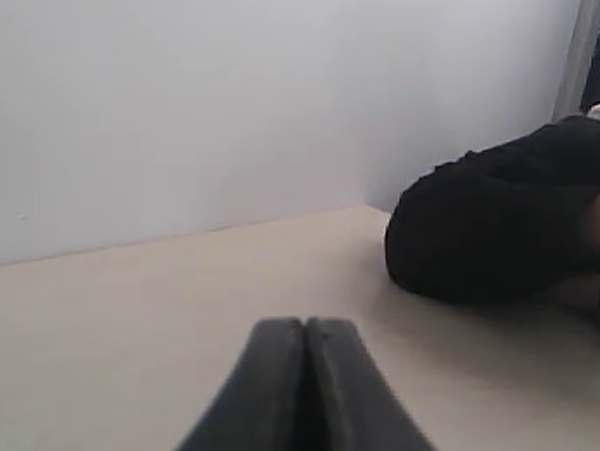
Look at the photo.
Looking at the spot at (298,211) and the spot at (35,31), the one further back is the spot at (298,211).
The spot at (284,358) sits 10.3 cm from the camera.
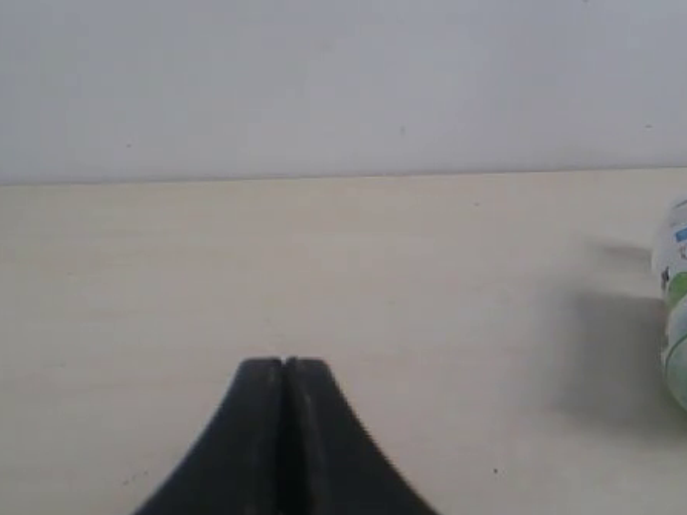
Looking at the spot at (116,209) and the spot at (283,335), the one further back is the spot at (116,209).
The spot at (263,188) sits 70.5 cm from the camera.
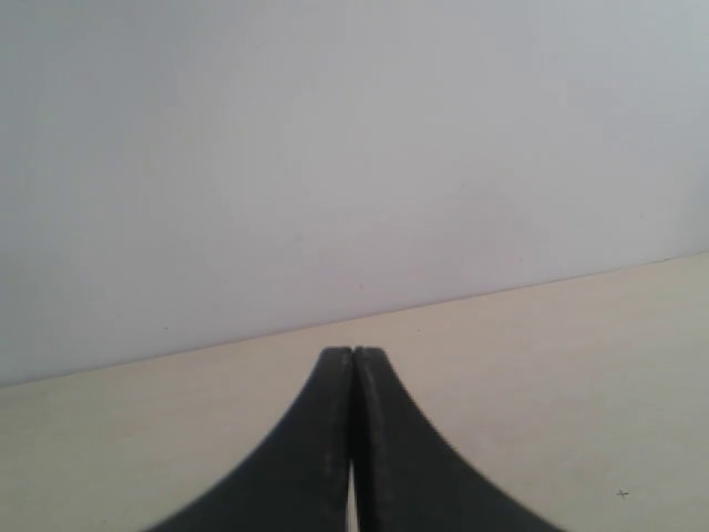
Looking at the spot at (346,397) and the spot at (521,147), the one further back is the spot at (521,147).
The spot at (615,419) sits 50.5 cm from the camera.
